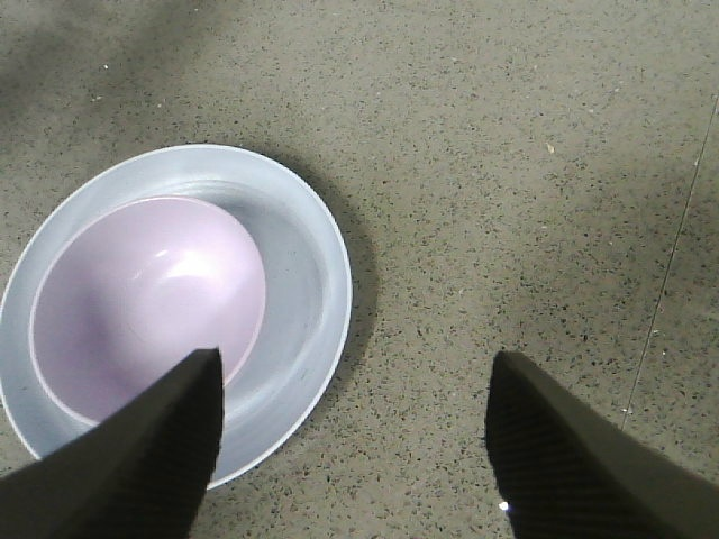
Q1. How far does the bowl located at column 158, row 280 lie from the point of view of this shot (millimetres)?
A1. 368

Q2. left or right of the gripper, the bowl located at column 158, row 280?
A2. left

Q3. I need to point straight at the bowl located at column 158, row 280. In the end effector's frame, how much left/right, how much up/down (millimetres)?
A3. left by 130, then down by 77

